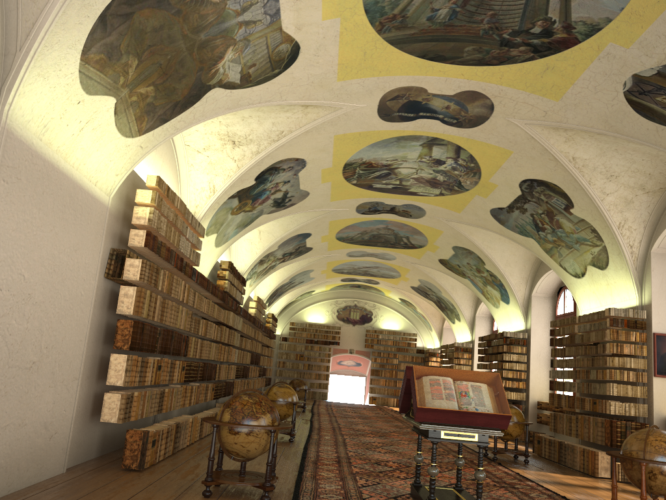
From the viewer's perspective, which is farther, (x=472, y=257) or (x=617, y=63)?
(x=472, y=257)

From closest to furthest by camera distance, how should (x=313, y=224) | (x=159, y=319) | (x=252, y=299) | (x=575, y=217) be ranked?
(x=159, y=319) → (x=575, y=217) → (x=313, y=224) → (x=252, y=299)

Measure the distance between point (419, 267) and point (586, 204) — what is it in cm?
1432

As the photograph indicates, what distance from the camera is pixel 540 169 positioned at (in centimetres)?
1373

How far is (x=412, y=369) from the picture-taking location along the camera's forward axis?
887cm

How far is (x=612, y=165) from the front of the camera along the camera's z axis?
41.5ft

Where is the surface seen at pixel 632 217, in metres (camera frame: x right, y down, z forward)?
(7.02, -1.03, 13.52)

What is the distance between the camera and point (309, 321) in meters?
38.9

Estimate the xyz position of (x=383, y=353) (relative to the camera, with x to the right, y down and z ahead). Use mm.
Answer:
(3300, 6037, 37753)

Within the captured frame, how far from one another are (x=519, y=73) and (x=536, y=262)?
1154 cm

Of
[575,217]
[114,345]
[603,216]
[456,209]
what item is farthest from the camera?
[456,209]

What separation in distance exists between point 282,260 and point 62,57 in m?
18.3

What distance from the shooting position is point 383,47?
10015mm

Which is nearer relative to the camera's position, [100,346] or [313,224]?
[100,346]

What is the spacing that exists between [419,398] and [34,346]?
497 centimetres

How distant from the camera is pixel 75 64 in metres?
6.81

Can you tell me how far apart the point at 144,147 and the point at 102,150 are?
1103 millimetres

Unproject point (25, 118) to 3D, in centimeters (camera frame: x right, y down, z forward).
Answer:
(-347, -161, 651)

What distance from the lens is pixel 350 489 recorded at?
8903 mm

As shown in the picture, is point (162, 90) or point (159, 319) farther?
point (159, 319)

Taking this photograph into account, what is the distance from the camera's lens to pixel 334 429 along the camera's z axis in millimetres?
18274

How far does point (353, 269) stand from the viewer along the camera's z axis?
3196 cm

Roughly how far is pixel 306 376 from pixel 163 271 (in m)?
27.8
